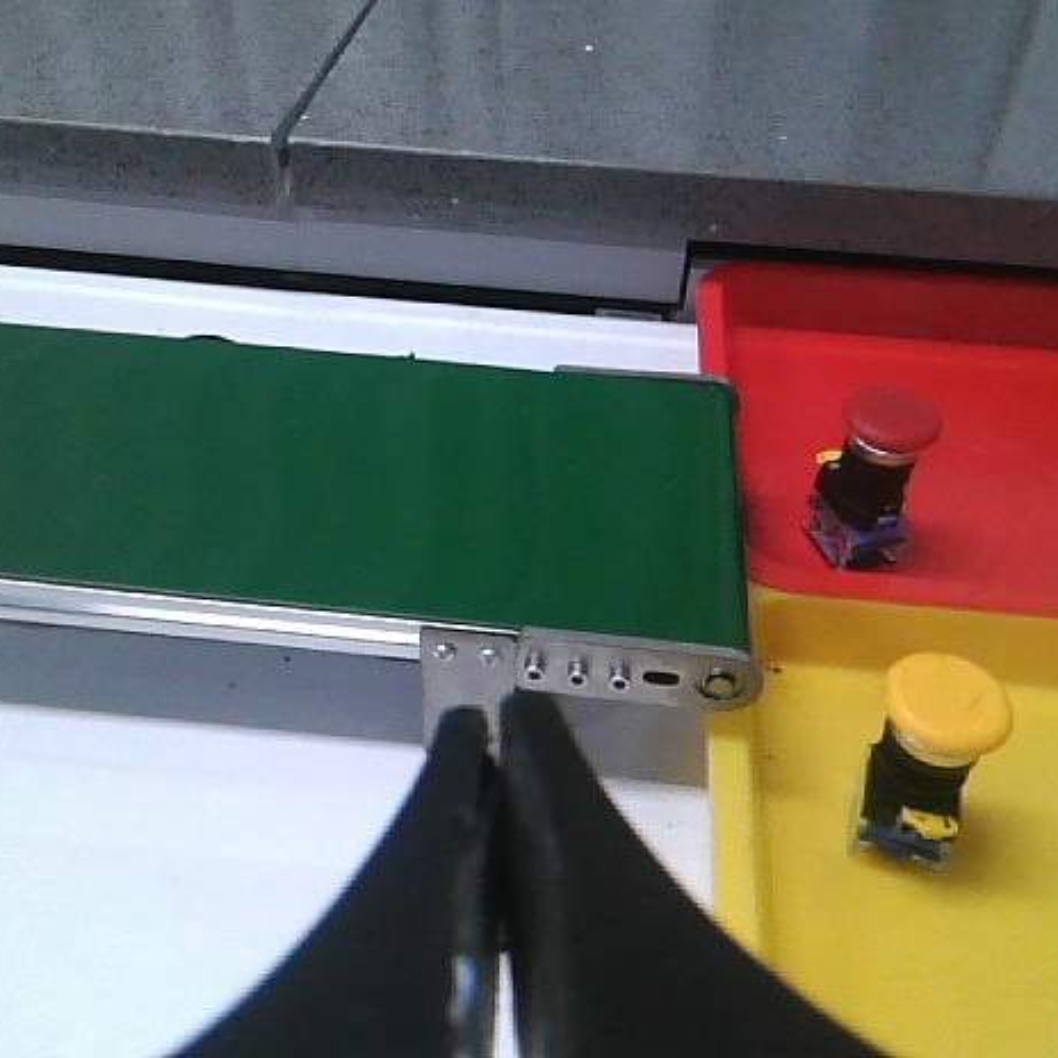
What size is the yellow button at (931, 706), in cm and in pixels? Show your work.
Physical size ≈ 3.5 cm
Edge pixels: (888, 706), (1008, 706)
Size in the image = 1008 - 888 = 120 px
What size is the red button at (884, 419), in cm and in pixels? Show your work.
Physical size ≈ 3.7 cm
Edge pixels: (844, 419), (940, 419)
Size in the image = 940 - 844 = 96 px
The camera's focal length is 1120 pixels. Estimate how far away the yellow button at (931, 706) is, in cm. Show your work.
Distance from the camera = focal length × physical size / size in the image = 1120 × 3.5 / 120 = 32.7 cm
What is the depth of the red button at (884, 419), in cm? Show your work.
Distance from the camera = focal length × physical size / size in the image = 1120 × 3.7 / 96 = 43.2 cm
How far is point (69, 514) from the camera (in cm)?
41.3
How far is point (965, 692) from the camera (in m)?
0.346
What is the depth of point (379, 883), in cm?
8.0
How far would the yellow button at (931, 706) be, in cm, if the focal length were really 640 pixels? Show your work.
Distance from the camera = focal length × physical size / size in the image = 640 × 3.5 / 120 = 18.7 cm
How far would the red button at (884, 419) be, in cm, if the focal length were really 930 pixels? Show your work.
Distance from the camera = focal length × physical size / size in the image = 930 × 3.7 / 96 = 35.8 cm
